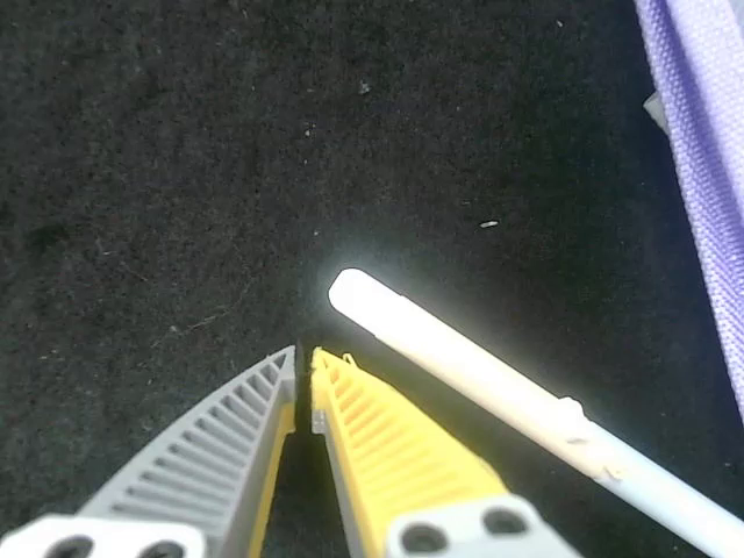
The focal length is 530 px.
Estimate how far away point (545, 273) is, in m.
0.145
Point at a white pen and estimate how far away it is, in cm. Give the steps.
Location: (488, 390)
Endpoints: (527, 436), (554, 395)
Size in the image = √((554 − 527)² + (436 − 395)²) = 49 px
True size ≈ 1.2 cm
Depth = focal length × true size / size in the image = 530 × 1.2 / 49 = 13.0 cm
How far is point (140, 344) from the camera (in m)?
0.136
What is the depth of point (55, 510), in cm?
13.1
